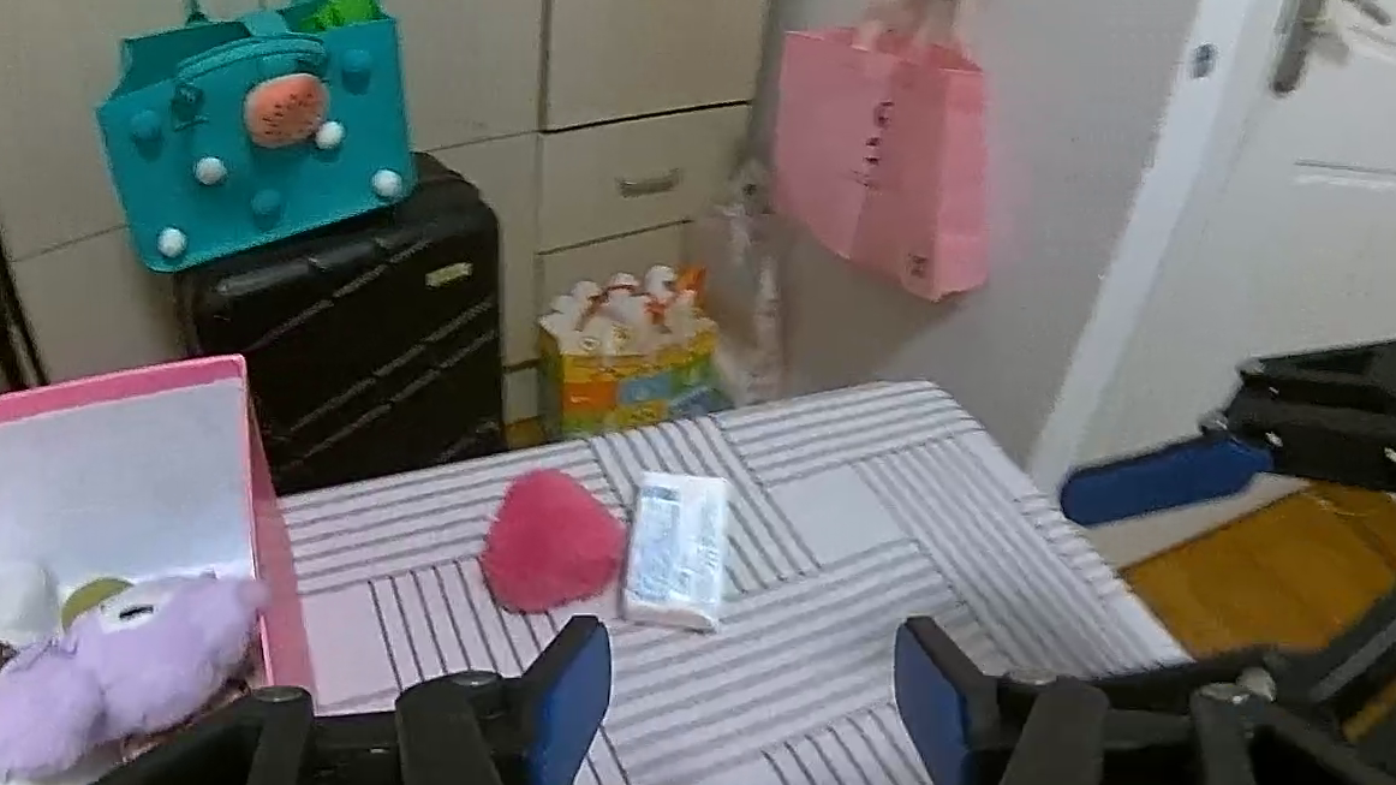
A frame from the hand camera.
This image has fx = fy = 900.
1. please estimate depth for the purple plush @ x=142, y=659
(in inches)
about 8.1 inches
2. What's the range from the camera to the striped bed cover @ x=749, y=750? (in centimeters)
about 33.6 centimeters
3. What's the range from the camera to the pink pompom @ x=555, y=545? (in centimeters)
about 36.0 centimeters
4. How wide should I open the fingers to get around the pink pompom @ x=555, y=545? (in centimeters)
about 6.0 centimeters
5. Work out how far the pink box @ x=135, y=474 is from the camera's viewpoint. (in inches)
about 12.0 inches
